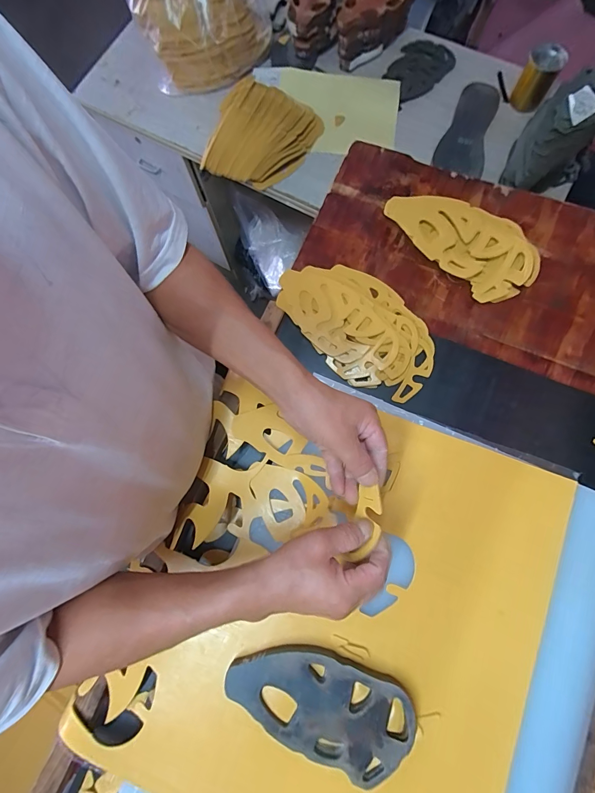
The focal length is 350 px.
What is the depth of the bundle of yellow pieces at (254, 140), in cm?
79.6
